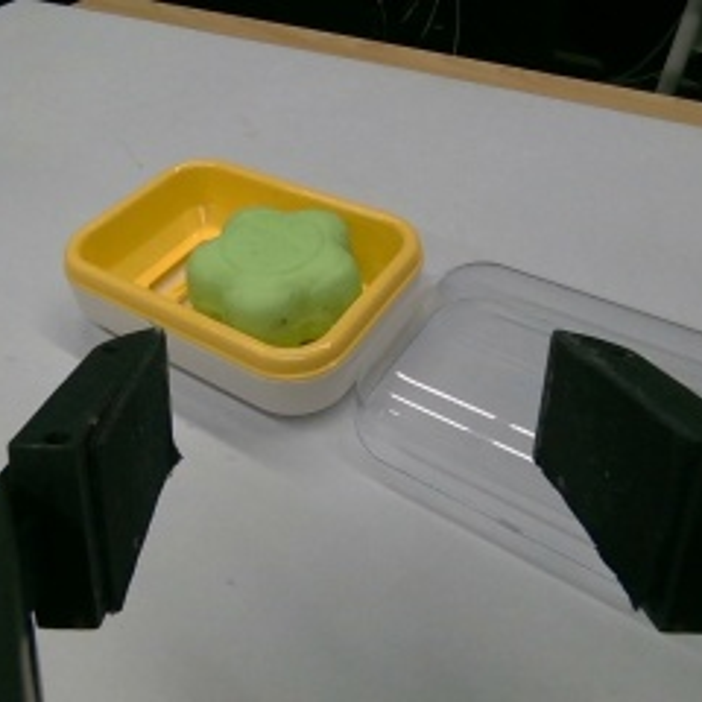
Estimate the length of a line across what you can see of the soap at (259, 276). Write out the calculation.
Real span ≈ 6.4 cm
Opposite edges: (185, 276), (361, 276)
Apparent span = 361 − 185 = 176 px
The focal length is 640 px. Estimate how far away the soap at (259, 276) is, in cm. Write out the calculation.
Depth = focal length × real span ÷ apparent span = 640 × 6.4 ÷ 176 = 23.3 cm
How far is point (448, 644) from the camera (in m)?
0.176
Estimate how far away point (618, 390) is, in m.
0.081
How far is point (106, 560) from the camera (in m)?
0.073
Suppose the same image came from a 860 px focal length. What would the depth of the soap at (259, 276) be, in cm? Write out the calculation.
Depth = focal length × real span ÷ apparent span = 860 × 6.4 ÷ 176 = 31.3 cm
